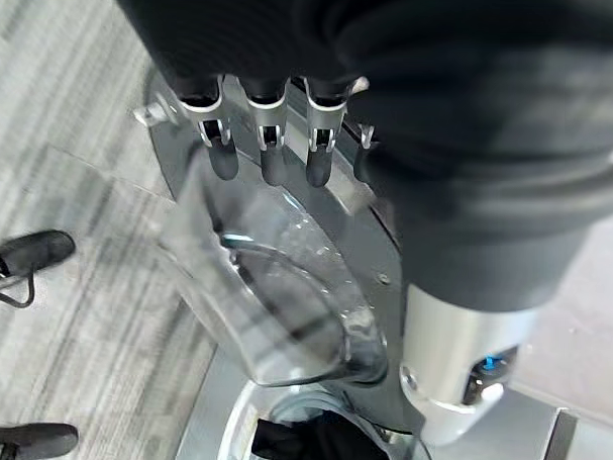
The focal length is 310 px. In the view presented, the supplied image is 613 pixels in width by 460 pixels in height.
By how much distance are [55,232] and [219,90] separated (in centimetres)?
59.4

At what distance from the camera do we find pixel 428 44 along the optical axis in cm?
4.7

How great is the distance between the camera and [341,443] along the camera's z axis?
0.444 meters

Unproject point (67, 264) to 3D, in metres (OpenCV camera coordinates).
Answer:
(-0.430, 0.063, 0.575)

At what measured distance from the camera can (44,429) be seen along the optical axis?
1.919 ft

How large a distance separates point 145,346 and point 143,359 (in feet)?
0.092

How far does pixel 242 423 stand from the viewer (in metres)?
0.586

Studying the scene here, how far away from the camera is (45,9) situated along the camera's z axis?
20.69 inches

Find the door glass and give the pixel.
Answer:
(285, 300)

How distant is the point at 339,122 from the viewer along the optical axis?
0.489ft

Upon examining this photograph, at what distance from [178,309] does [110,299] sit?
128 millimetres

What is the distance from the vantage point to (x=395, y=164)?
0.221 feet

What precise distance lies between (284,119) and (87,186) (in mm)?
562

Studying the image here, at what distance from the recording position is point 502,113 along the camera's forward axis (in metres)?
0.048

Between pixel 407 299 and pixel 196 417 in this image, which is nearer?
pixel 407 299

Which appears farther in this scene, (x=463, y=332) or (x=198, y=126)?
(x=198, y=126)

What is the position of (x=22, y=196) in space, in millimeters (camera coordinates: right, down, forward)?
(-466, -54, 531)
